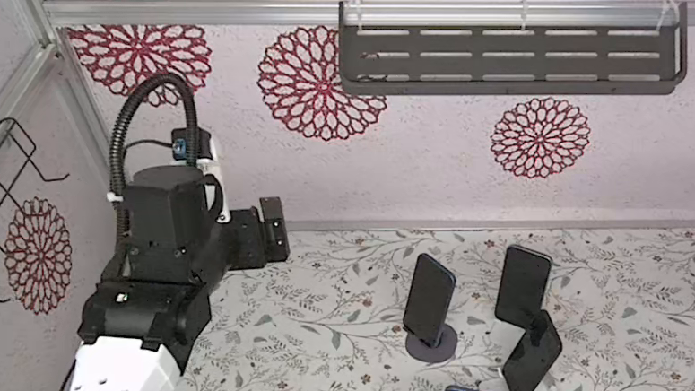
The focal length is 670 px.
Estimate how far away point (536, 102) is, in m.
1.095
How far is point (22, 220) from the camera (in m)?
0.938
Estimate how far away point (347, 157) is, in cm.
116.9
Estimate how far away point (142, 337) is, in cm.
50.2
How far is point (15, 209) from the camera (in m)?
0.844
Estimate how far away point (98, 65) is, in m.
1.028
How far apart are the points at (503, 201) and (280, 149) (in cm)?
41.7
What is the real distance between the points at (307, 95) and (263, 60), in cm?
8.7
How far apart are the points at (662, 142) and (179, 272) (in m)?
0.891
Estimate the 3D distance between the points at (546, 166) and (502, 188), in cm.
9.0
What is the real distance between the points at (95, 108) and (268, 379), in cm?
51.7
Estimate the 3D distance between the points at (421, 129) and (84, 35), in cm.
52.9
